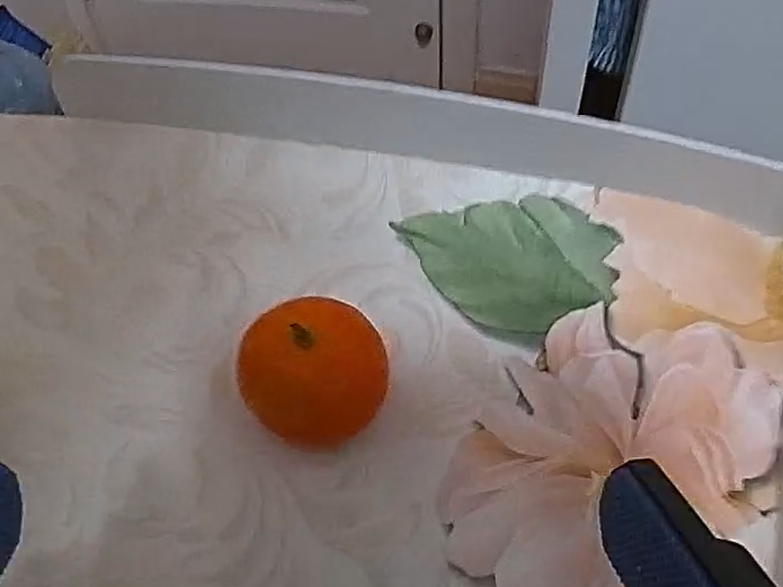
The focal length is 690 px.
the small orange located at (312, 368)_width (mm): 38
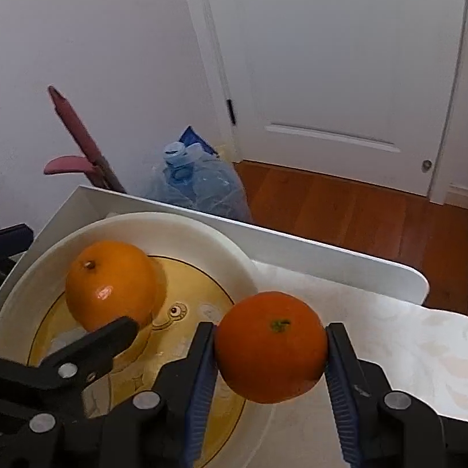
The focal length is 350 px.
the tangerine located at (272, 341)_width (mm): 35
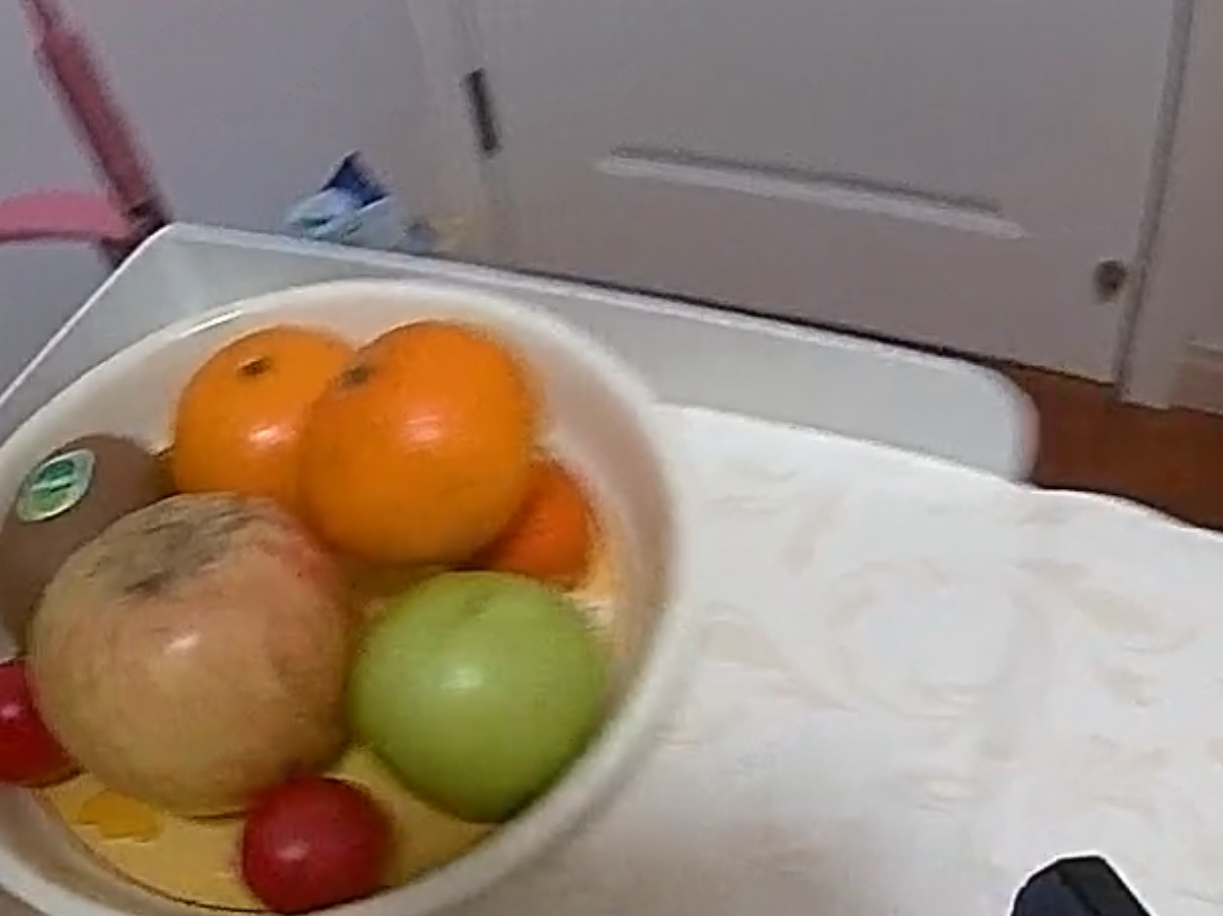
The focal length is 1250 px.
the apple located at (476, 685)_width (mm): 47
